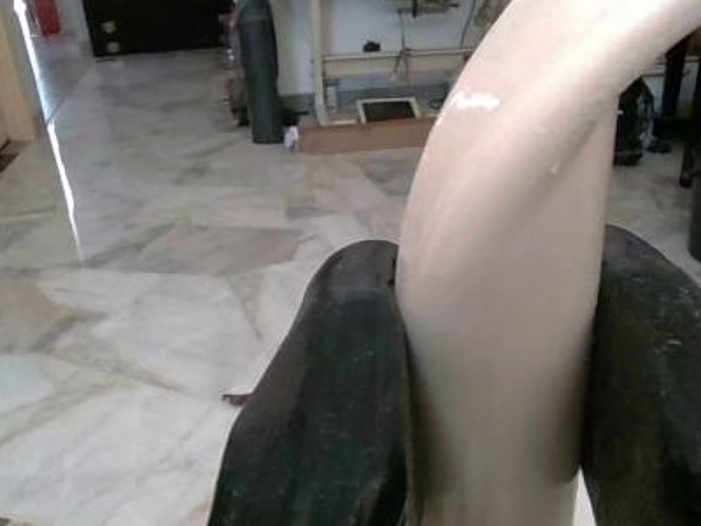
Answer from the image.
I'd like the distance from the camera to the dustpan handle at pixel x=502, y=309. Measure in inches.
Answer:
2.6 inches, roughly.
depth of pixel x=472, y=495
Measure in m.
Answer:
0.080 metres.
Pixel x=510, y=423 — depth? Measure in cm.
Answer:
Approximately 7.3 centimetres.
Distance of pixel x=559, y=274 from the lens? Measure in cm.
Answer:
It's roughly 6.5 centimetres from the lens.
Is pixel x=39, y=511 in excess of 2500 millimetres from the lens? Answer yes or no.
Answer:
no
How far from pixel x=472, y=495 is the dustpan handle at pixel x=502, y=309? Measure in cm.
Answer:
About 2.6 centimetres apart.
